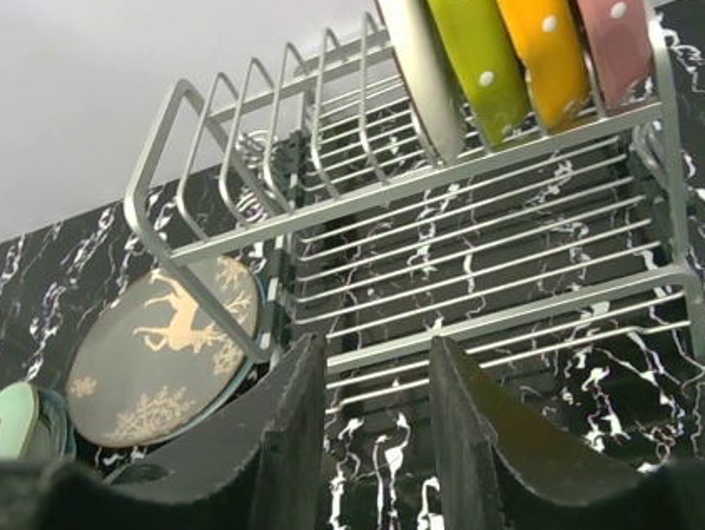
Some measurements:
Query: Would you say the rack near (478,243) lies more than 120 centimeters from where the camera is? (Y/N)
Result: N
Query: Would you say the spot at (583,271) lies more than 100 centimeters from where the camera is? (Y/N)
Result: N
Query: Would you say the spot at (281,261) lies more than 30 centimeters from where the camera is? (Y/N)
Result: Y
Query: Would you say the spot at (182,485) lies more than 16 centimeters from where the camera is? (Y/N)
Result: N
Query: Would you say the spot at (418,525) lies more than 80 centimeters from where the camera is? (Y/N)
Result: N
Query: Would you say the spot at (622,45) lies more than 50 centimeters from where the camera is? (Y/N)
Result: N
